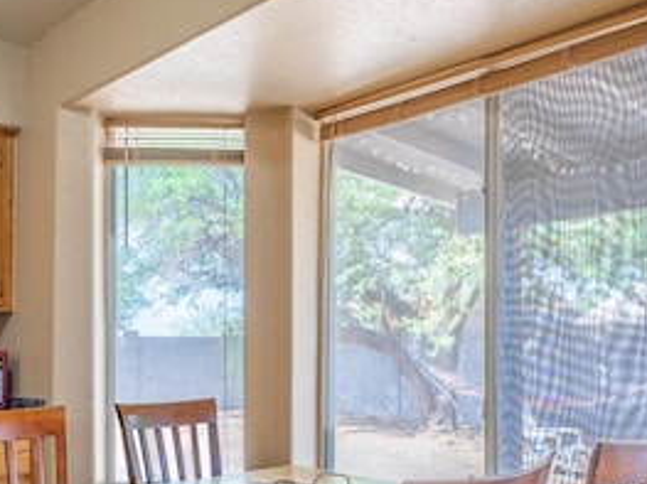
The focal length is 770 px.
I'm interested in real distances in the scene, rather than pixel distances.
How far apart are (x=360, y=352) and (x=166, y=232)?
0.98 m

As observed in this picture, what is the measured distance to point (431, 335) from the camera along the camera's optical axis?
2.70m

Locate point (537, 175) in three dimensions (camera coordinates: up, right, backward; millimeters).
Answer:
(193, 659, -2428)

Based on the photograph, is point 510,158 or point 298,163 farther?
point 298,163

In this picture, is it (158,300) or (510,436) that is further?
(158,300)

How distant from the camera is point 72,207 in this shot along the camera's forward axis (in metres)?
3.16

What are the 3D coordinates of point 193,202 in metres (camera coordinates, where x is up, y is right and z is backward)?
(0.15, -0.55, -3.27)

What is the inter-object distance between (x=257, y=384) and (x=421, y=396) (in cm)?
69

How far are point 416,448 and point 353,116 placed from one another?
50.6 inches

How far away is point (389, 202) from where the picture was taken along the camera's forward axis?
9.61ft

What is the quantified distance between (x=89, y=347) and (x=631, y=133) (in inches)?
85.5

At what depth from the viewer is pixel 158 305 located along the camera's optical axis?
3220 millimetres

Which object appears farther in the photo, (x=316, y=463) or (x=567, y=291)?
(x=316, y=463)

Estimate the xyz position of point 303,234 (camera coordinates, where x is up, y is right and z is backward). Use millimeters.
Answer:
(17, -80, -3071)

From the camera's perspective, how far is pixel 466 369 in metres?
2.56

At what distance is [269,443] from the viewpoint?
9.68 ft

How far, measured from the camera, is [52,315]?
3.08 metres

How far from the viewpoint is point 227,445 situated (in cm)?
311

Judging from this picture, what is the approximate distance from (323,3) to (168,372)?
65.4 inches

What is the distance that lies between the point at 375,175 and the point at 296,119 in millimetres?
404

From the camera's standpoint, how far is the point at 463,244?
2.62 m
